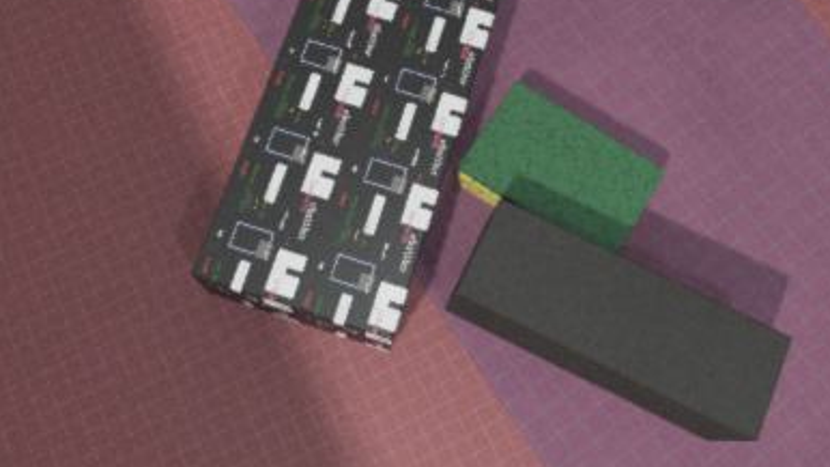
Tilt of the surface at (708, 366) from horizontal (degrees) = 0°
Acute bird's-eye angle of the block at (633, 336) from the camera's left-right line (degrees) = 26°
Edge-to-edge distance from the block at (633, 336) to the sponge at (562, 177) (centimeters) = 0.4 cm
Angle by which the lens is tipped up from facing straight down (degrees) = 14°
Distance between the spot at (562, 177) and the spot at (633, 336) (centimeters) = 9.3 cm
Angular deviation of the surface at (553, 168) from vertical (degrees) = 90°
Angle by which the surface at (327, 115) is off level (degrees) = 0°
